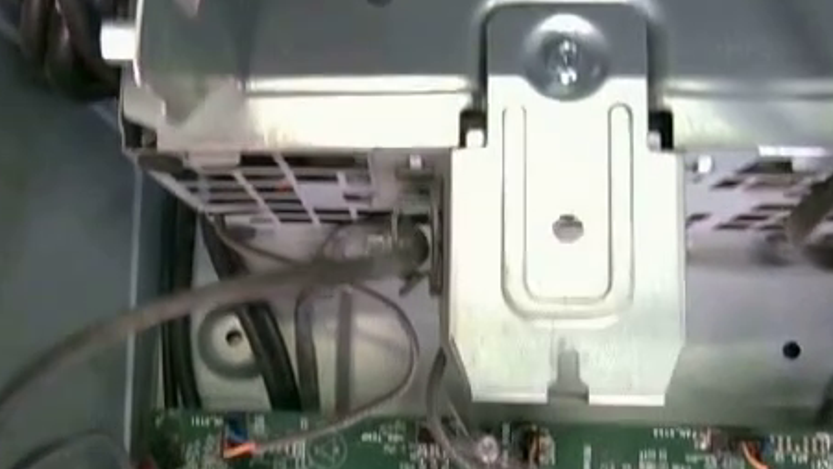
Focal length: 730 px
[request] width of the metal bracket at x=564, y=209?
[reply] about 4.7 cm
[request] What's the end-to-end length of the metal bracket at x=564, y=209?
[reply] about 8.2 cm
